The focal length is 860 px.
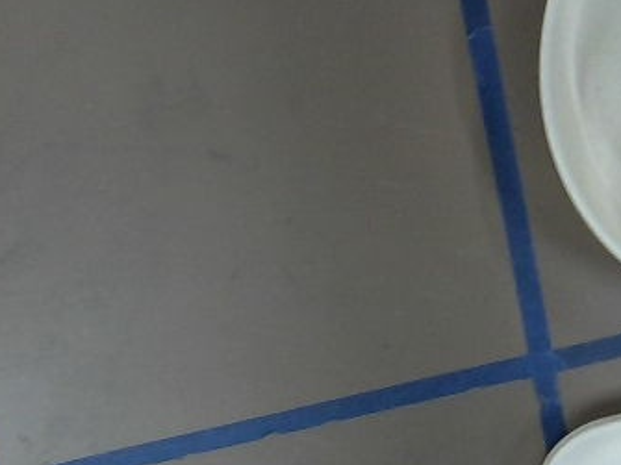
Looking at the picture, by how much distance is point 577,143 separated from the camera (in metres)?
0.324

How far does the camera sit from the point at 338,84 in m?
0.330

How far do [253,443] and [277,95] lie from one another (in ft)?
0.475

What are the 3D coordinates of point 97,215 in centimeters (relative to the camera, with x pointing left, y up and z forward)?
(8.5, 0.7, 33.8)

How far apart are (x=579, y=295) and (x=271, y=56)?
156mm

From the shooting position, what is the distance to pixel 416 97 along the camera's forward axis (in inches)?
13.05

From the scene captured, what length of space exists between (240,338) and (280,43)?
0.118 meters

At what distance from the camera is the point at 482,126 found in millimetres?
335

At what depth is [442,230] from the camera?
13.47 inches

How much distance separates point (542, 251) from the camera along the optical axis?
0.345 m

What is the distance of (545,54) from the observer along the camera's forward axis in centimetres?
30.4

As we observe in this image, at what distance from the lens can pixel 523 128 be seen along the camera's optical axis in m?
0.335

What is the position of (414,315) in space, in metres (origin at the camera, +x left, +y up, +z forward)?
(-0.042, -0.034, 0.349)

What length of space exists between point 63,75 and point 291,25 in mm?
89

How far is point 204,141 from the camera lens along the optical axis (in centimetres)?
33.3

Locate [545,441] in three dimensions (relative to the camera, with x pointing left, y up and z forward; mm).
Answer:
(-99, -88, 361)

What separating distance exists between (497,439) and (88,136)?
20.9 cm

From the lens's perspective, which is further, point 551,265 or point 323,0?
point 551,265

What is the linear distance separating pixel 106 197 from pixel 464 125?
14.3 centimetres
